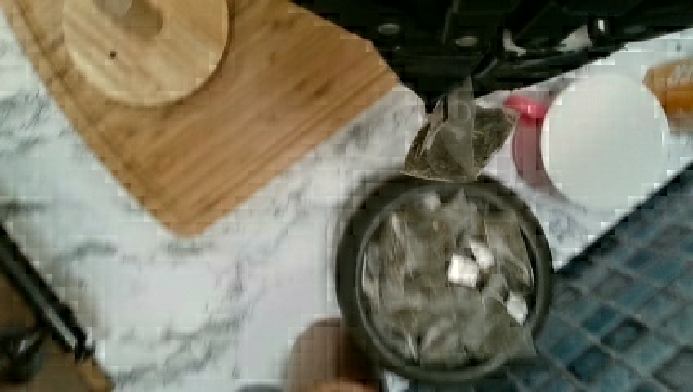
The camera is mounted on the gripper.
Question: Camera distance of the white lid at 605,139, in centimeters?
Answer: 41.8 cm

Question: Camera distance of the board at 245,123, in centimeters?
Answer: 47.2 cm

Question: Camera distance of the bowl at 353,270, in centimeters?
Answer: 35.5 cm

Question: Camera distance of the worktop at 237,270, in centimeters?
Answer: 49.5 cm

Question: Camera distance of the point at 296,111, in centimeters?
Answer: 47.5 cm

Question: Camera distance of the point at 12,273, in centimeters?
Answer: 40.1 cm

